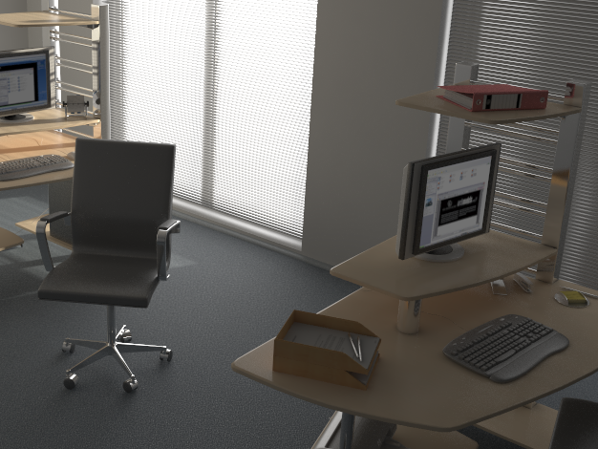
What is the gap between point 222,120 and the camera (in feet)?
18.7

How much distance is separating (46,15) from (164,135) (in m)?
1.40

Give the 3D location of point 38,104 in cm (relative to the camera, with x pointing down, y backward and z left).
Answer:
(-71, -490, 154)

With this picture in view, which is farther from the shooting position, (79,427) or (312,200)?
(312,200)

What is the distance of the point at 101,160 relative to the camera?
4.02 meters

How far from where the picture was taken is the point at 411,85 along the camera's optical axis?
4.67 m

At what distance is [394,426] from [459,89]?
129 centimetres

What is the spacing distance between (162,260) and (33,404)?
0.86 metres

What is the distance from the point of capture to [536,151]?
442cm

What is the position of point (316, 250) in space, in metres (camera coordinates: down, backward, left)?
(0.16, -5.38, -0.11)

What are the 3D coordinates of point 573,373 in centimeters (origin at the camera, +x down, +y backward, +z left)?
(49, -289, -91)

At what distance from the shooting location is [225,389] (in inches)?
157

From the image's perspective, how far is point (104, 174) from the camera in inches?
158

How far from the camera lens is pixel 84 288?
144 inches

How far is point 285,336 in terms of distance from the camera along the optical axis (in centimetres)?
283

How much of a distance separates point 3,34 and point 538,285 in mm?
4694

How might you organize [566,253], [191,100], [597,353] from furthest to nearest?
[191,100]
[566,253]
[597,353]

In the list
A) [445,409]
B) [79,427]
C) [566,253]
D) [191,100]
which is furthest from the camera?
[191,100]

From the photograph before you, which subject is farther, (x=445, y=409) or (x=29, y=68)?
(x=29, y=68)

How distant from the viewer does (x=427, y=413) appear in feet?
8.55

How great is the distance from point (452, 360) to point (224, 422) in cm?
127

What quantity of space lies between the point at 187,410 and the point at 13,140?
2179 millimetres

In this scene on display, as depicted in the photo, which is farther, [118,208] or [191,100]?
[191,100]
